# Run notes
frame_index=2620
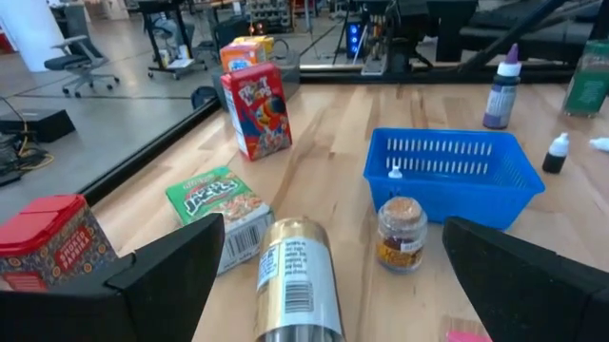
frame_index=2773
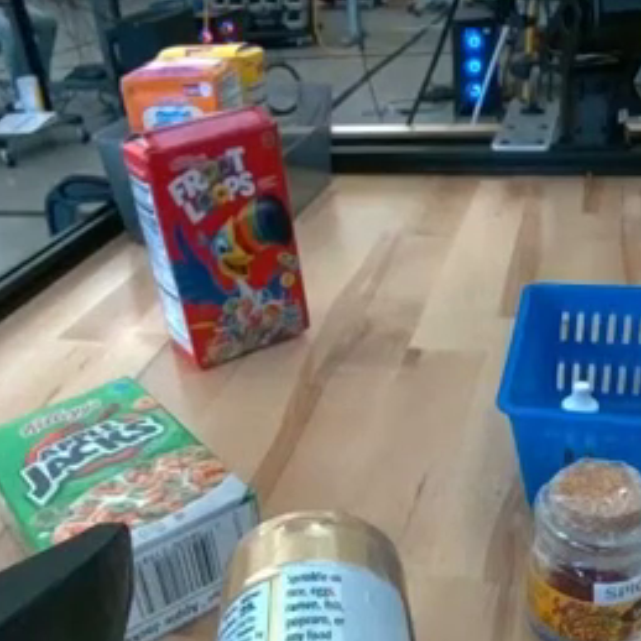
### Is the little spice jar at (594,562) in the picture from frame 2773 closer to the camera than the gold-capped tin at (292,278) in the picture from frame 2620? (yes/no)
no

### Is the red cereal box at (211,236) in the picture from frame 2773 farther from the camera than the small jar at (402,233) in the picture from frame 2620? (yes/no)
yes

